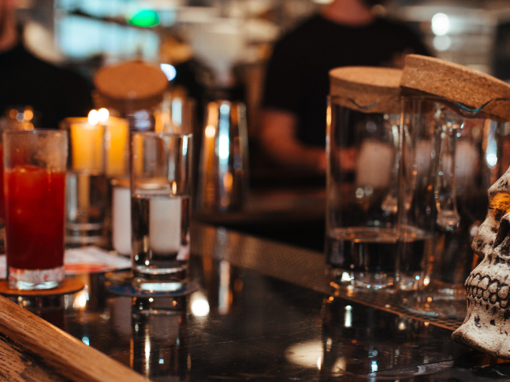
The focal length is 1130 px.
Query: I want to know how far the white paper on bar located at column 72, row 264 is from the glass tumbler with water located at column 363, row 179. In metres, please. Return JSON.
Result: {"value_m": 0.324}
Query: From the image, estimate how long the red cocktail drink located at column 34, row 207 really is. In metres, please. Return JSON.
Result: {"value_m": 0.145}
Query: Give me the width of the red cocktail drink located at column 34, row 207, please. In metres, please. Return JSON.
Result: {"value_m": 0.052}
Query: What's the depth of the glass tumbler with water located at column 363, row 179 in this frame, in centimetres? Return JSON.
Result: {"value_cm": 108.3}
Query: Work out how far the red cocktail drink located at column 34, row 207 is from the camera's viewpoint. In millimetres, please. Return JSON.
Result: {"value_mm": 1024}
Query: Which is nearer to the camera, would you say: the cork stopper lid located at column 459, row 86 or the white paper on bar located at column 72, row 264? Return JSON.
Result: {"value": "cork stopper lid"}
